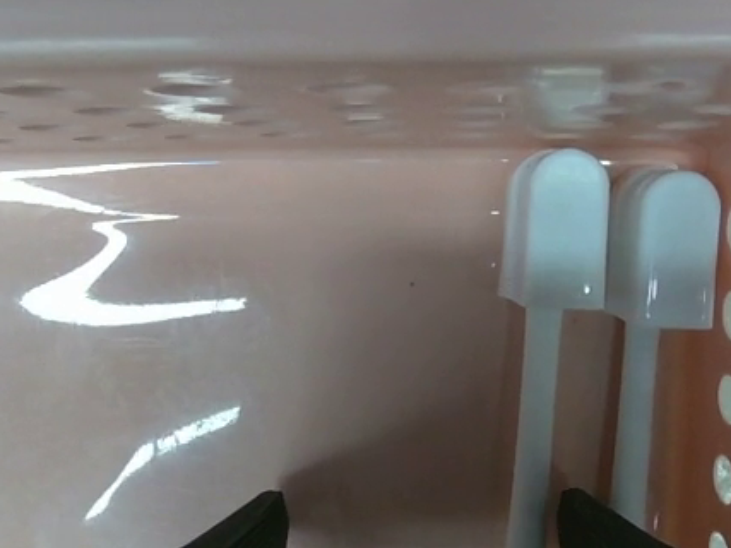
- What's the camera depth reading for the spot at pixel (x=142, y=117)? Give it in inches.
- 3.9 in.
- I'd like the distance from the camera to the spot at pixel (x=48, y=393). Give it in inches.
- 6.0 in.
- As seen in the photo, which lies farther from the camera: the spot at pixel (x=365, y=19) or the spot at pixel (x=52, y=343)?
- The spot at pixel (x=52, y=343).
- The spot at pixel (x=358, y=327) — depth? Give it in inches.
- 5.8 in.
